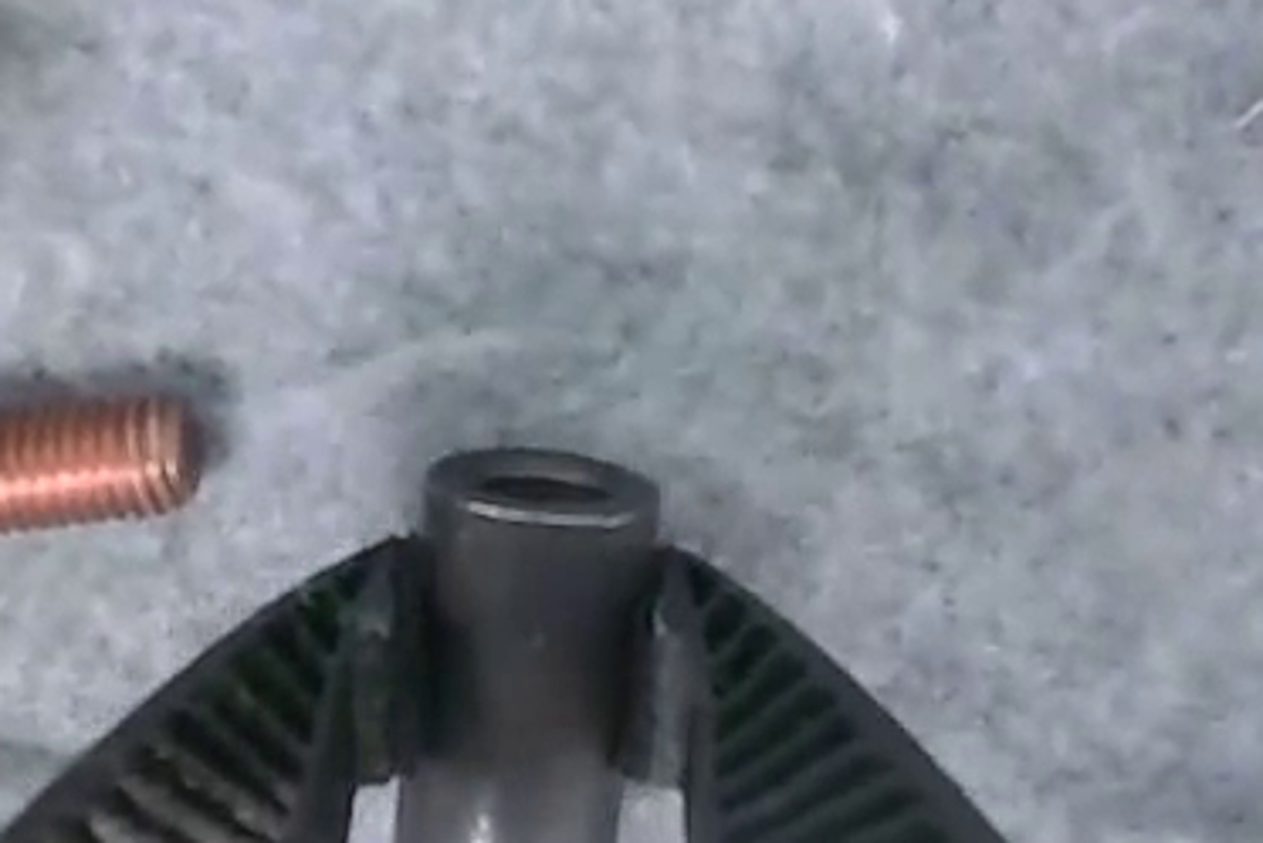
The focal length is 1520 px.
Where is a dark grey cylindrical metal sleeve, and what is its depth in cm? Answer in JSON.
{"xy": [536, 536], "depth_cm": 11.1}
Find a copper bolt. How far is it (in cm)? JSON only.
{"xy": [79, 458], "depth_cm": 12.0}
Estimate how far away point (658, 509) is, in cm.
11.9
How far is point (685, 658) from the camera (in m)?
0.11
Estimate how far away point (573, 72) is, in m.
0.12
